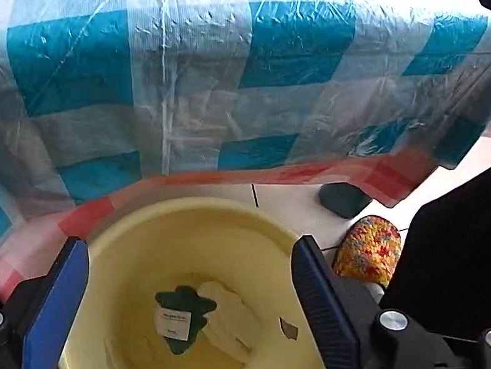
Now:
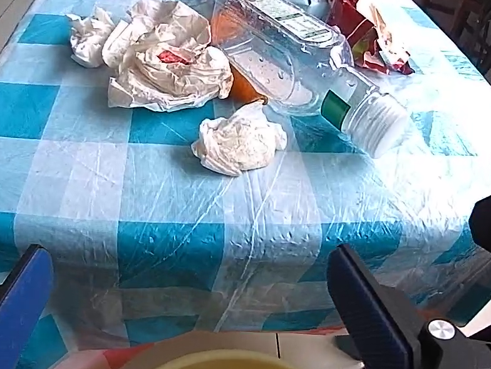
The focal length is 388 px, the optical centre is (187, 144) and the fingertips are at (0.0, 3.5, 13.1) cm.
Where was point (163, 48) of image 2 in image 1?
out of view
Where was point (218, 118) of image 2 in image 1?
out of view
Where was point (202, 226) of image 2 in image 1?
[101, 15]
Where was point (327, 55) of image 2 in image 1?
out of view
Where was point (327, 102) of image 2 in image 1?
out of view
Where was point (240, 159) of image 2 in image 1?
out of view
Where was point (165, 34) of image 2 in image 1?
out of view
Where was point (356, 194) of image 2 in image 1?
out of view
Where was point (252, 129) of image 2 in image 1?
out of view
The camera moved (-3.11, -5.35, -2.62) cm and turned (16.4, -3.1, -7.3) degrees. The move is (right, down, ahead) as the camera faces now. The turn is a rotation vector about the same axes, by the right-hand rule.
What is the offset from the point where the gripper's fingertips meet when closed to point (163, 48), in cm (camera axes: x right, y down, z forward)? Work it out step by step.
In image 1: out of view, so can't triangulate
Depth by eye ≈ 25.7 cm
Right of the camera = (x − centre x) × depth ÷ focal length = (163 − 187) × 25.7 ÷ 388 = -1.6 cm
Down from the camera = (y − centre y) × depth ÷ focal length = (48 − 144) × 25.7 ÷ 388 = -6.4 cm
From the fingertips = (right, down, depth) − fingertips = (-1.6, -6.4, 25.7) − (0.0, 3.5, 13.1) = (-1.6, -9.9, 12.6) cm
Would closing now pinch that exact spot? no
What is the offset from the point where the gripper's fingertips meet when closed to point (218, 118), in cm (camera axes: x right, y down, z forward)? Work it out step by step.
In image 1: out of view, so can't triangulate
Depth by eye ≈ 23.2 cm
Right of the camera = (x − centre x) × depth ÷ focal length = (218 − 187) × 23.2 ÷ 388 = 1.9 cm
Down from the camera = (y − centre y) × depth ÷ focal length = (118 − 144) × 23.2 ÷ 388 = -1.6 cm
From the fingertips = (right, down, depth) − fingertips = (1.9, -1.6, 23.2) − (0.0, 3.5, 13.1) = (1.9, -5.1, 10.1) cm
Would closing now pinch that exact spot? no
